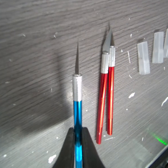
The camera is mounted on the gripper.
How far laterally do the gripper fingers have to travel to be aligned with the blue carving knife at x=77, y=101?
Right 0.1 centimeters

